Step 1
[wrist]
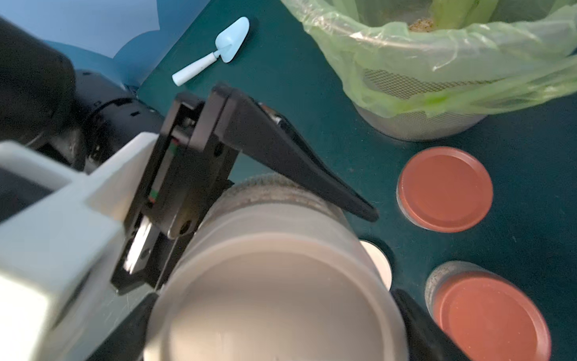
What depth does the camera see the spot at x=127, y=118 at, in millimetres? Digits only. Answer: 137
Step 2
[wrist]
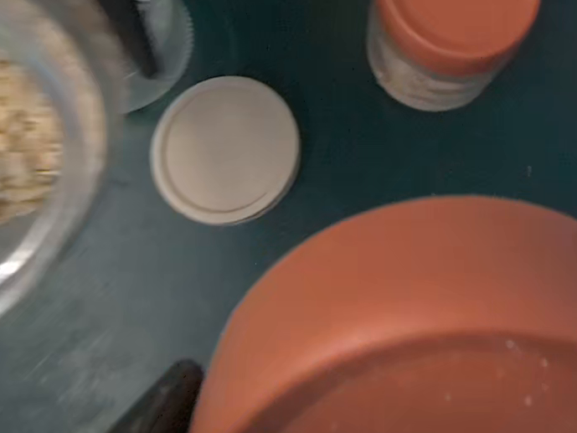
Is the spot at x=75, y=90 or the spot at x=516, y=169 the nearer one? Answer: spot at x=75, y=90
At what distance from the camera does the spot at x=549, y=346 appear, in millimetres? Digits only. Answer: 68
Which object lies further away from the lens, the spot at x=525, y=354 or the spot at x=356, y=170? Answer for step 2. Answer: spot at x=356, y=170
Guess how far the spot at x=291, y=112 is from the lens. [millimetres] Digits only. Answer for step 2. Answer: 363
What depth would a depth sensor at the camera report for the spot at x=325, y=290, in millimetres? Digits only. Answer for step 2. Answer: 79
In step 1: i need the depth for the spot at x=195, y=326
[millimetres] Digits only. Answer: 78
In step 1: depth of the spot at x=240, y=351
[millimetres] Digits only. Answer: 81
